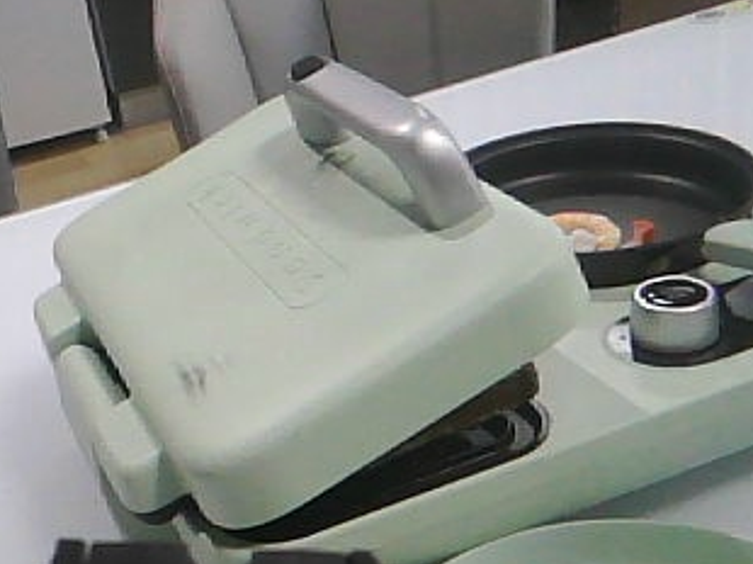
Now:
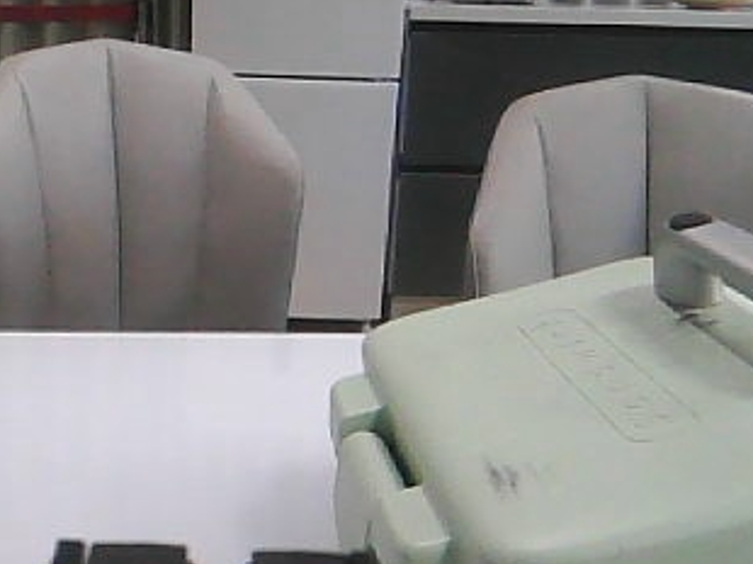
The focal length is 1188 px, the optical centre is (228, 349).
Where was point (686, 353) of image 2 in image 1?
[330, 199]
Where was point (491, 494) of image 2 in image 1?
[185, 399]
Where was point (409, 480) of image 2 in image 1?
[123, 387]
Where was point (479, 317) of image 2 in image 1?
[152, 197]
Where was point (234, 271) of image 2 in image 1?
out of view
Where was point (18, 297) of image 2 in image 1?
out of view
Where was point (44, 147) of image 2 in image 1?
out of view
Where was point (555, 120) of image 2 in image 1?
out of view
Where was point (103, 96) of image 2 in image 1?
out of view
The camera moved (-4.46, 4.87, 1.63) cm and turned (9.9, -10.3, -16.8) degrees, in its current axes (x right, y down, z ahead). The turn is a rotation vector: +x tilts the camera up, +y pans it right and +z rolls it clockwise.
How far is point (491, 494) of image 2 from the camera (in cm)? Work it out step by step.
Same point in image 1: (185, 399)
Lens distortion: small
Without the rotation = (185, 399) rotated by (-9.9, 10.3, 16.8) degrees = (355, 624)
Disparity in x = 355 − 491 = -136 px
Pixels from centre = 355 − 228 = 127 px
Depth = (focal length × move right − pixels from centre × move ahead) ÷ disparity = (1188 × (-4.46) − 127 × 1.63) ÷ (-136) = (-5298.48 − 207.01) ÷ (-136) = -5505.49 ÷ (-136) = 40.5 cm
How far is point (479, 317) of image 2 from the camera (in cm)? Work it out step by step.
Same point in image 1: (152, 197)
Lens distortion: small
Without the rotation = (152, 197) rotated by (-9.9, 10.3, 16.8) degrees = (381, 416)
Disparity in y = 416 − 317 = 99 px
Pixels from centre = 416 − 349 = 67 px
Depth = (focal length × move down − pixels from centre × move ahead) ÷ disparity = (1188 × 4.87 − 67 × 1.63) ÷ 99 = (5785.56 − 109.21) ÷ 99 = 5676.35 ÷ 99 = 57.3 cm
